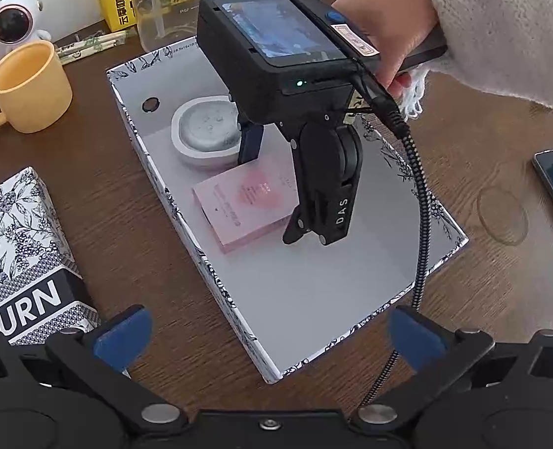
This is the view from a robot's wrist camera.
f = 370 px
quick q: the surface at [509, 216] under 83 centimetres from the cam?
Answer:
Yes
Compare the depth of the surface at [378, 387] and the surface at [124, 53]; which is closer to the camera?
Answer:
surface at [378, 387]
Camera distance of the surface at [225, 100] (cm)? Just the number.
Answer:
35.1
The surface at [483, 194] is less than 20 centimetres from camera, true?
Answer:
No
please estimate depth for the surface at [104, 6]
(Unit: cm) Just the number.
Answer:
41.8
